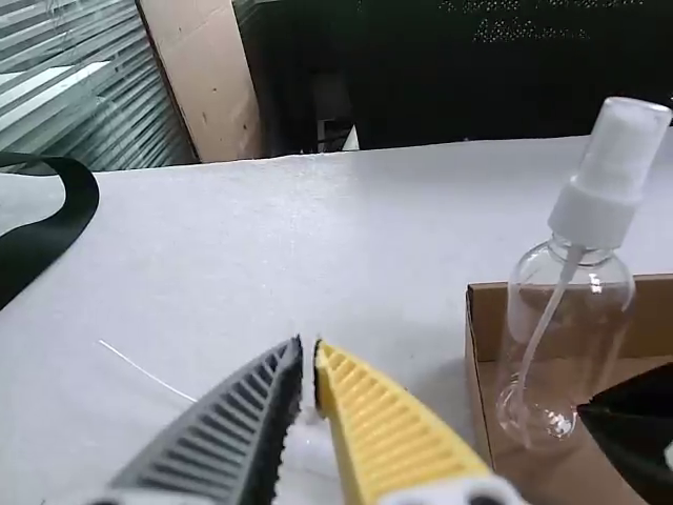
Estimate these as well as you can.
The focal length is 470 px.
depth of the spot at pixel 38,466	9.3in.
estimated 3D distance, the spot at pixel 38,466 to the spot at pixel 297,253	7.6in.
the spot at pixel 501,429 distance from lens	8.5in.
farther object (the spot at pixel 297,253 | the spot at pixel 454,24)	The spot at pixel 454,24.
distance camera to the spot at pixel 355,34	20.7in.
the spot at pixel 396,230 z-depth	13.7in.
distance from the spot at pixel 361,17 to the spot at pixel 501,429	17.7in.
